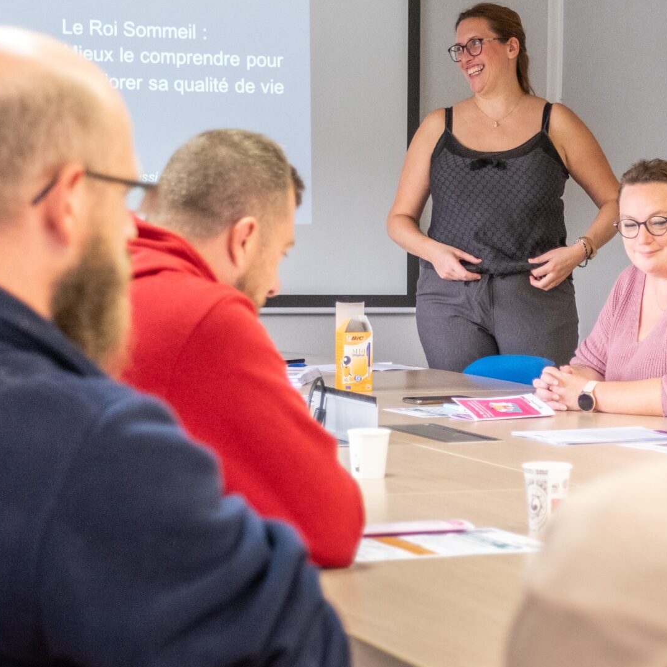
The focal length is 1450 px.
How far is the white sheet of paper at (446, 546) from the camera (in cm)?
197.9
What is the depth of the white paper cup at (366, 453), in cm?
253.1
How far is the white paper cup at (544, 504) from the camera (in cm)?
202.3
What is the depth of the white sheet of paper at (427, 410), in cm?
357.8
